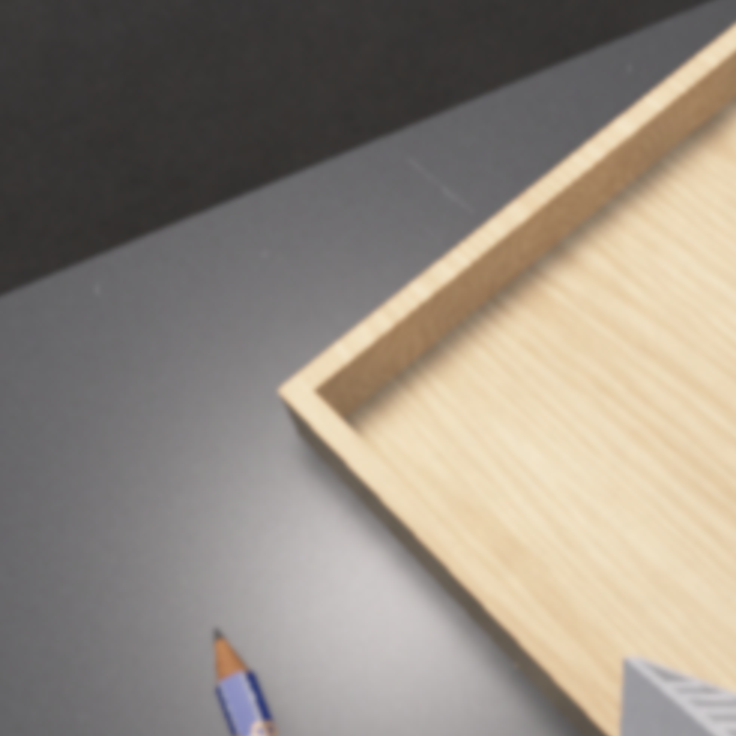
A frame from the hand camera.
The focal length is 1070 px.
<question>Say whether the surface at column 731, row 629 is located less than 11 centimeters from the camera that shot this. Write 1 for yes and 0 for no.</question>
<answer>0</answer>
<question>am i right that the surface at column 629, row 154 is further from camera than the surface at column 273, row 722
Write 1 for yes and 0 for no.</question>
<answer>1</answer>
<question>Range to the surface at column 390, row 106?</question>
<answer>I'd estimate 84.9 centimeters.</answer>
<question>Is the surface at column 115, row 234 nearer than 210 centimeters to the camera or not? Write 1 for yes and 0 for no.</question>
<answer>1</answer>
